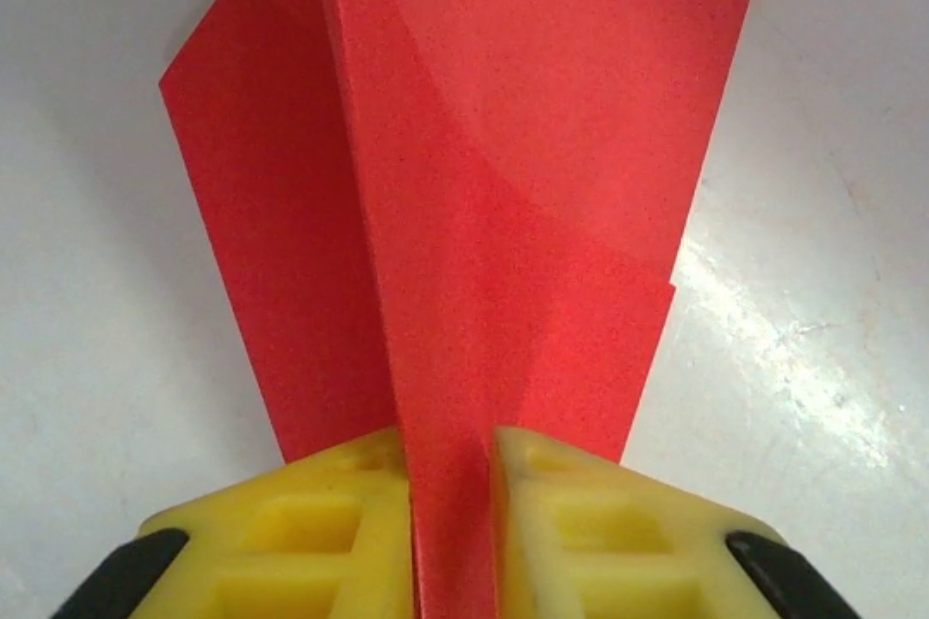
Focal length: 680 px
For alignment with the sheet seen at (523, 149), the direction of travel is right.
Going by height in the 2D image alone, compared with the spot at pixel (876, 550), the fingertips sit higher.
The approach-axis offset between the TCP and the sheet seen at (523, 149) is 46 mm.
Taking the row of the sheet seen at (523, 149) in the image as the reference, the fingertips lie below it.
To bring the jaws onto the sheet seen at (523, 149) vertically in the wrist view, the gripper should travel 28 mm up.
